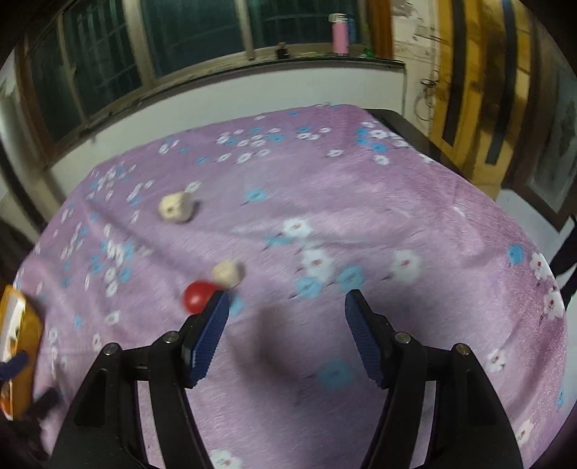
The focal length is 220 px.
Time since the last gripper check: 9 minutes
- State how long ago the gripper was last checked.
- The gripper was last checked 9 minutes ago.
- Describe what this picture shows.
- Two dark gripper fingers reach over a purple cloth with white and blue flowers, on which a few small objects rest, with windows behind.
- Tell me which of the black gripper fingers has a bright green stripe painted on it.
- Neither finger has a green stripe; both are plain and dark.
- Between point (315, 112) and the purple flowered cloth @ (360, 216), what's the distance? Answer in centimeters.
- 28.8 cm
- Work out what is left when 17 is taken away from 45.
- 28
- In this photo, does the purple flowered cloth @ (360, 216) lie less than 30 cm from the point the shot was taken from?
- yes
